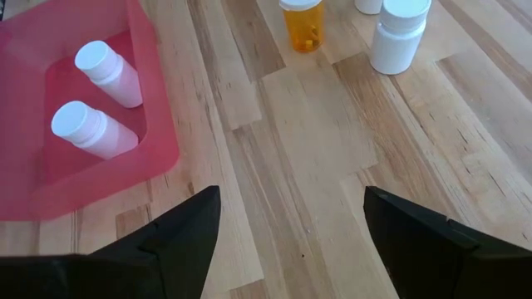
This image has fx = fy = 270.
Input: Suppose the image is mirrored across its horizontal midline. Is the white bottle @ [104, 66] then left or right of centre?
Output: Left
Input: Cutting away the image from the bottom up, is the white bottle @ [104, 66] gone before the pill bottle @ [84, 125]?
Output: No
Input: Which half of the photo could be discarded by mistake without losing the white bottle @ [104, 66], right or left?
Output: Right
